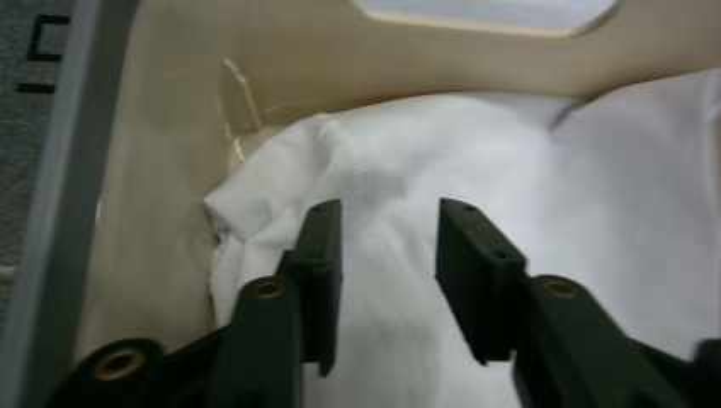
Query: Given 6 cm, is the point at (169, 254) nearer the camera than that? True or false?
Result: false
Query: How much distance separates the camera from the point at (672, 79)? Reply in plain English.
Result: Approximately 12.6 cm.
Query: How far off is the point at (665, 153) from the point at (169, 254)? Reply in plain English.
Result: About 16.5 cm apart.
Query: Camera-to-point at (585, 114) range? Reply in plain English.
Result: I'd say 14.8 cm.
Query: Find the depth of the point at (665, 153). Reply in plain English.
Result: 12.7 cm or so.
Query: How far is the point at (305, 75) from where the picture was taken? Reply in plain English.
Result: The point at (305, 75) sits about 14.1 cm away.
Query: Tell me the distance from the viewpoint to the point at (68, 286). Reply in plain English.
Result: 6.7 cm from the camera.
